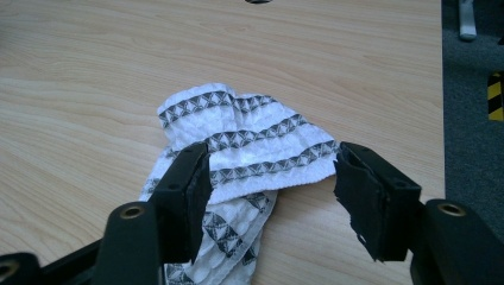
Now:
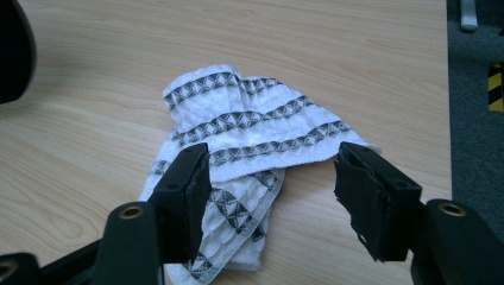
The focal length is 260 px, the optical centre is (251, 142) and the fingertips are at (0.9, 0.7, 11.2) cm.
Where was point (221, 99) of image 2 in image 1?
[214, 118]
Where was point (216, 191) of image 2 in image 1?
[207, 215]
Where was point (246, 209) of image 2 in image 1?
[236, 233]
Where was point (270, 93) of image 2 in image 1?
[264, 111]
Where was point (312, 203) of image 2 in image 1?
[303, 224]
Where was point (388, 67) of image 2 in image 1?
[382, 83]
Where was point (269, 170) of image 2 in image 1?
[260, 192]
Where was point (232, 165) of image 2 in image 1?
[223, 187]
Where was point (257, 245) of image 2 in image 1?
[247, 268]
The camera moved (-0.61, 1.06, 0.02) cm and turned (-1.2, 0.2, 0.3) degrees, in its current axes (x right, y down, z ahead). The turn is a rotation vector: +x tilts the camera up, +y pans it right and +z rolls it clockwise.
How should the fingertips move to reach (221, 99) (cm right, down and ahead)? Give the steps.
In image 1: (214, 118)
Lens distortion: small
Without the rotation = (214, 118) rotated by (1.2, -0.2, -0.3) degrees = (213, 113)
Shift in y = 113 − 99 = 14 px
Pixels from centre = 113 − 142 = -29 px
Depth = (focal length × move down − pixels from centre × move ahead) ÷ shift = (260 × 1.06 − (-29) × 0.02) ÷ 14 = (275.6 − (-0.58)) ÷ 14 = 276.18 ÷ 14 = 19.7 cm
Right of the camera = (x − centre x) × depth ÷ focal length = (221 − 251) × 19.7 ÷ 260 = -2.3 cm
Down from the camera = (y − centre y) × depth ÷ focal length = (99 − 142) × 19.7 ÷ 260 = -3.3 cm
From the fingertips = (right, down, depth) − fingertips = (-2.3, -3.3, 19.7) − (0.9, 0.7, 11.2) = (-3.2, -4.0, 8.5) cm
If I closed now, would that point be between the fingertips? no
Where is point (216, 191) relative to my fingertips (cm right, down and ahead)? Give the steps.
In image 1: (207, 215)
Lens distortion: small
Without the rotation = (207, 215) rotated by (1.2, -0.2, -0.3) degrees = (207, 209)
Shift in y = 209 − 191 = 18 px
Pixels from centre = 209 − 142 = 67 px
Depth = (focal length × move down − pixels from centre × move ahead) ÷ shift = (260 × 1.06 − 67 × 0.02) ÷ 18 = (275.6 − 1.34) ÷ 18 = 274.26 ÷ 18 = 15.2 cm
Right of the camera = (x − centre x) × depth ÷ focal length = (216 − 251) × 15.2 ÷ 260 = -2.0 cm
Down from the camera = (y − centre y) × depth ÷ focal length = (191 − 142) × 15.2 ÷ 260 = 2.9 cm
From the fingertips = (right, down, depth) − fingertips = (-2.0, 2.9, 15.2) − (0.9, 0.7, 11.2) = (-2.9, 2.2, 4.0) cm
If I closed now, would that point be between the fingertips? no
